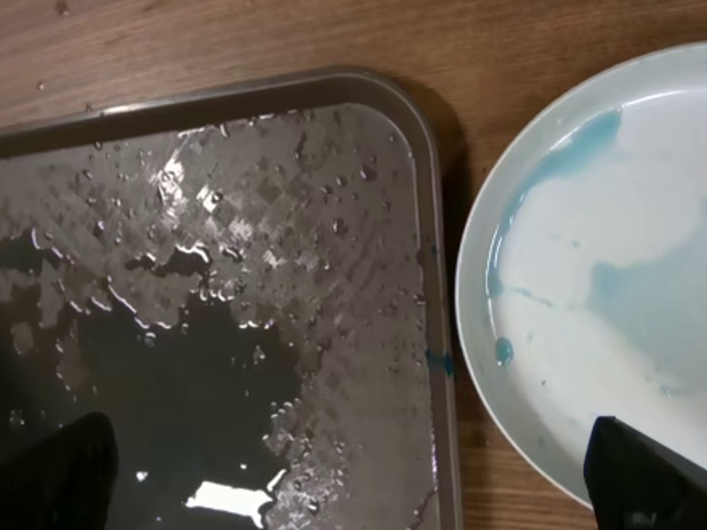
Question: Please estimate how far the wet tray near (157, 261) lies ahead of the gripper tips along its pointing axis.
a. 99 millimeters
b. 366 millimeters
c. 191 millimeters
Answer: c. 191 millimeters

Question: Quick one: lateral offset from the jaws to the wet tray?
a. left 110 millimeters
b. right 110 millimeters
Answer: a. left 110 millimeters

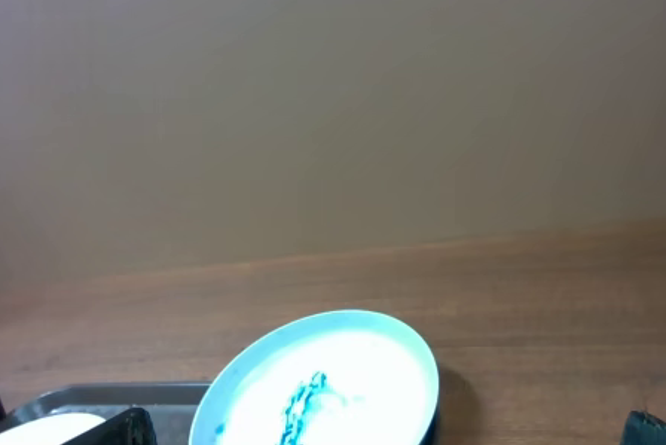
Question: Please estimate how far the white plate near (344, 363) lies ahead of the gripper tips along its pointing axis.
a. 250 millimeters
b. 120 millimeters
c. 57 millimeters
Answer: a. 250 millimeters

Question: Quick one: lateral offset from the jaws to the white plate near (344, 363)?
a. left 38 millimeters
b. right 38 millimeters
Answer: a. left 38 millimeters

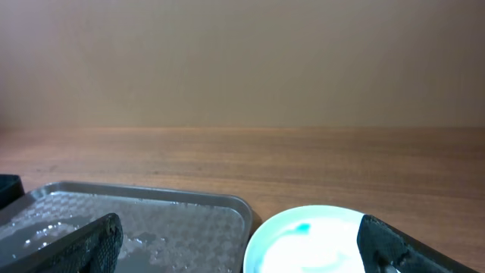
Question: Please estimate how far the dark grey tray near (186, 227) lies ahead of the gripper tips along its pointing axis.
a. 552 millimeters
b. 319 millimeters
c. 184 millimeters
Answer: c. 184 millimeters

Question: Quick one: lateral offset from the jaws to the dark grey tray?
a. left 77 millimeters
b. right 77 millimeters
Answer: a. left 77 millimeters

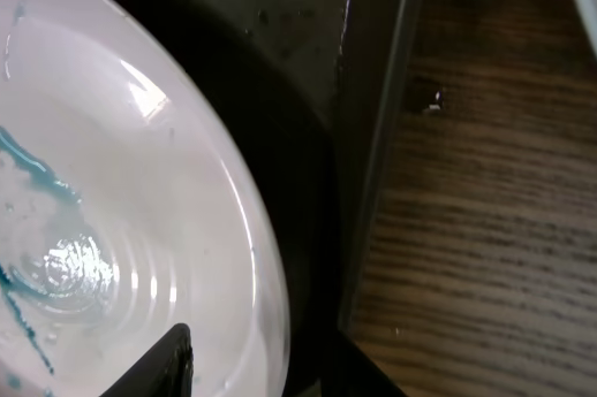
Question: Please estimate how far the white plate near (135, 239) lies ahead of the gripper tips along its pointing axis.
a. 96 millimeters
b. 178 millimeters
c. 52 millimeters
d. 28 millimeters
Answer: d. 28 millimeters

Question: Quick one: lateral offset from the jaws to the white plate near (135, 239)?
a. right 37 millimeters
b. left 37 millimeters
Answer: b. left 37 millimeters

